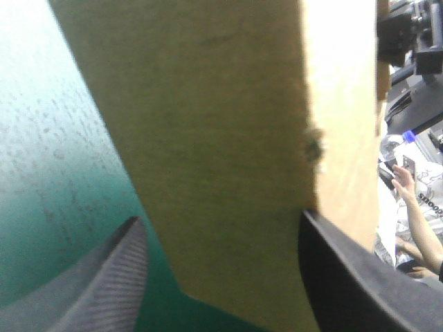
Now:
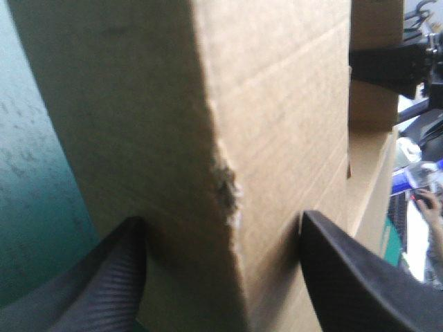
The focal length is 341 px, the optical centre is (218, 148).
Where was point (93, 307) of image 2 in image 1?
on the gripper
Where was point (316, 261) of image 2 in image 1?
on the gripper
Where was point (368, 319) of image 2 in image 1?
on the gripper
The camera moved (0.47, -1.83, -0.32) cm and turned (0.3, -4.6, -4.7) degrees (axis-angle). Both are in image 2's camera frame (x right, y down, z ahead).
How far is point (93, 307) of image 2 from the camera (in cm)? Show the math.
Same point in image 1: it moves with the camera, so can't triangulate
Depth by eye: about 7.5 cm
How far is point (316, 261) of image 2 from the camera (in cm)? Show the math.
Same point in image 1: it moves with the camera, so can't triangulate
Depth by eye: about 10.3 cm
